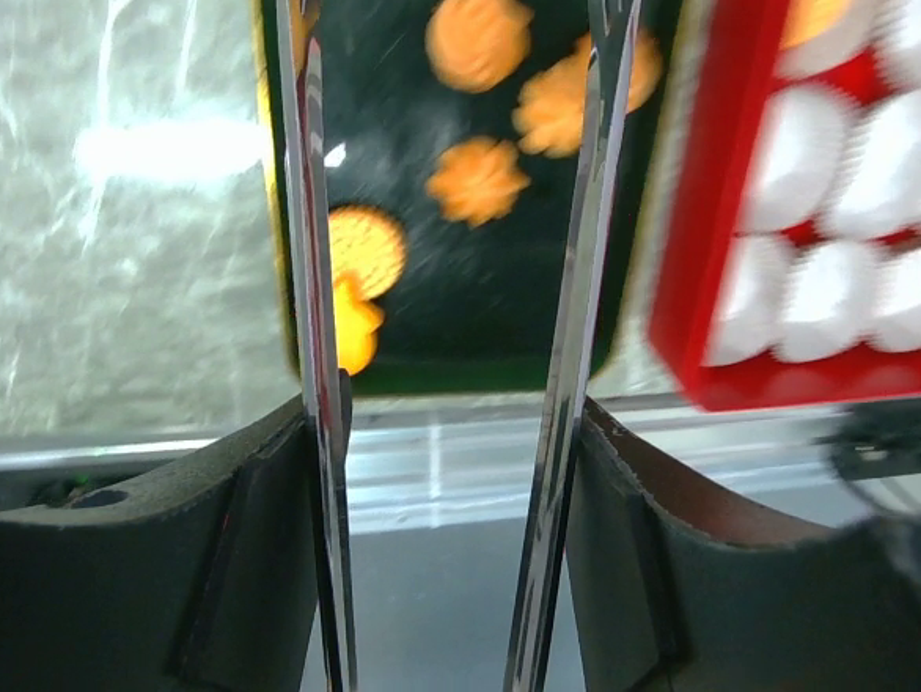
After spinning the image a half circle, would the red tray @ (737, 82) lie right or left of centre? left
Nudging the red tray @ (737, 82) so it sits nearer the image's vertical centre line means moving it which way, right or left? left
